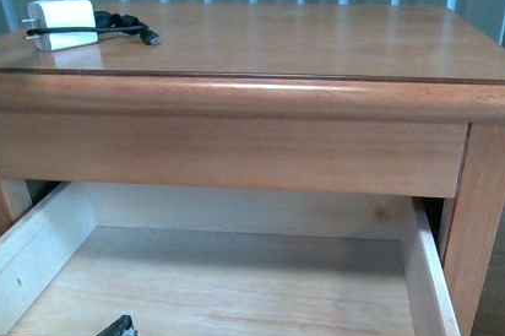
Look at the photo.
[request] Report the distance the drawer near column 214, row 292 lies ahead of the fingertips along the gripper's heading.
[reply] 279 mm
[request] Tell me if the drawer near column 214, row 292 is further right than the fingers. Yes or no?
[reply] No
